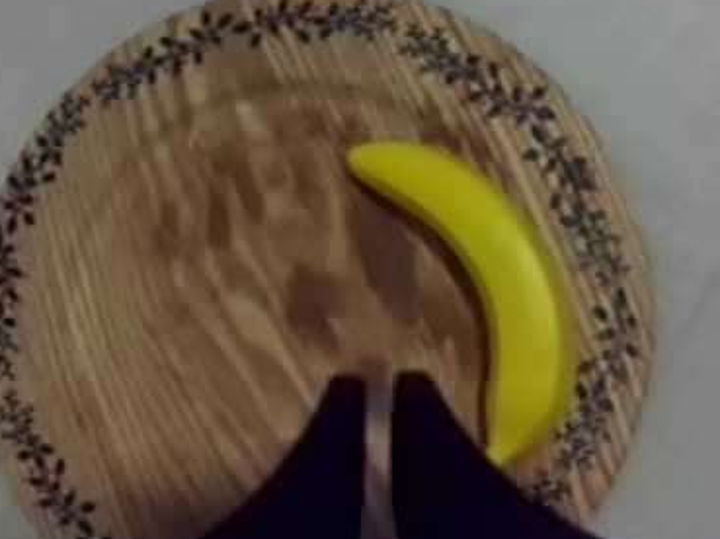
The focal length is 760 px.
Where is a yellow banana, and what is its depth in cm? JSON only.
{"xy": [418, 176], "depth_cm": 33.5}
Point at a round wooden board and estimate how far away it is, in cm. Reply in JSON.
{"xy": [203, 278], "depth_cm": 35.5}
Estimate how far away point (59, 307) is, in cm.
36.1
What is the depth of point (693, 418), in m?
0.297
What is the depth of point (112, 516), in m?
0.325
